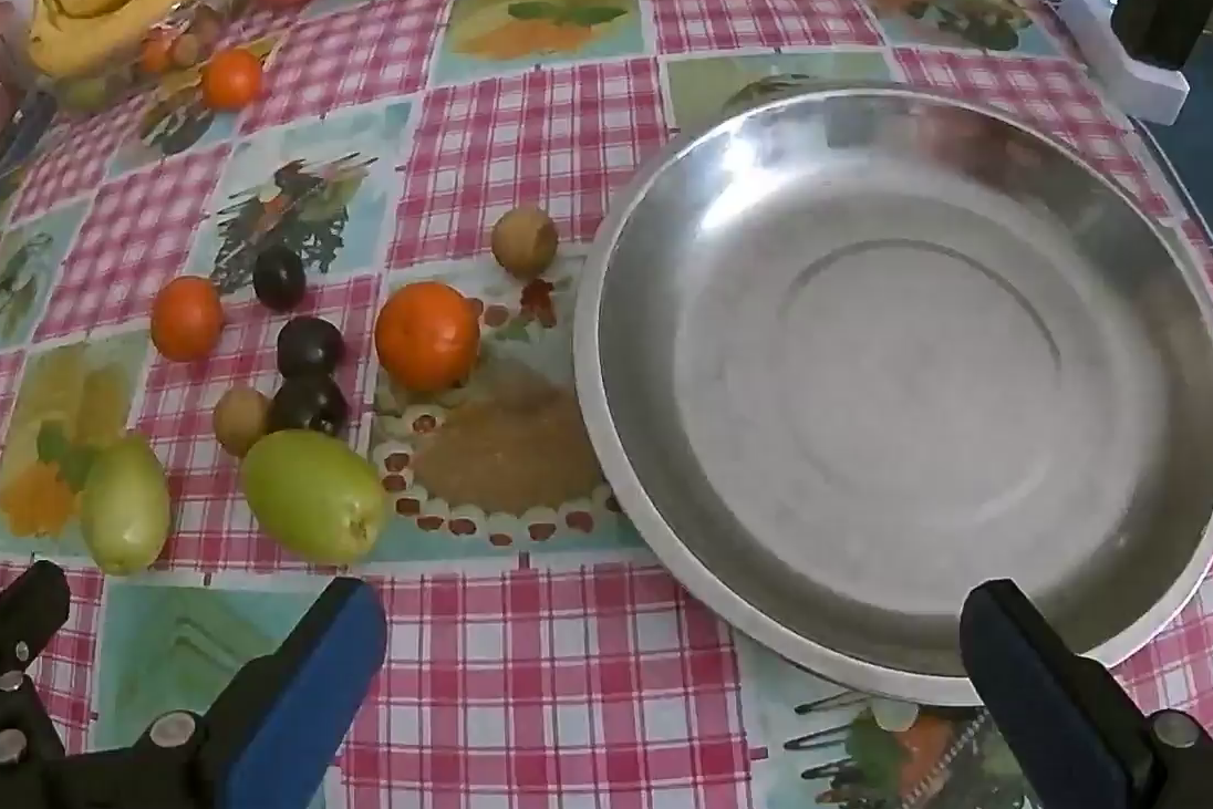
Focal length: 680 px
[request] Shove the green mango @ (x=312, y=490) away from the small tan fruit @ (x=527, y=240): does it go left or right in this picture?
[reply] Left
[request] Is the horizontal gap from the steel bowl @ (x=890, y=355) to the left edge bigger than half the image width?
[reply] Yes
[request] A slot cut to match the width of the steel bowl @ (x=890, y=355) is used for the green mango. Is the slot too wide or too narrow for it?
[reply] Too wide
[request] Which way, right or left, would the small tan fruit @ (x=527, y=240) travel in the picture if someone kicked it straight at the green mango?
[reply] Left
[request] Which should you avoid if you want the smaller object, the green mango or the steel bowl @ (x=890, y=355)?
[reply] The steel bowl
